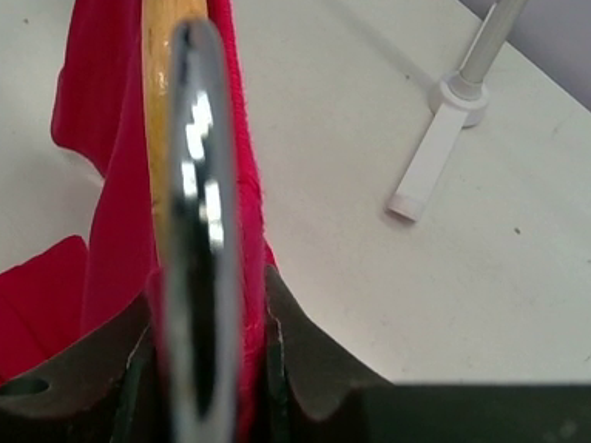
further back: pixel 244,366 or pixel 520,73 = Pixel 520,73
the silver hook at 196,199 depth value = 4 in
range to pixel 395,28 = 28 in
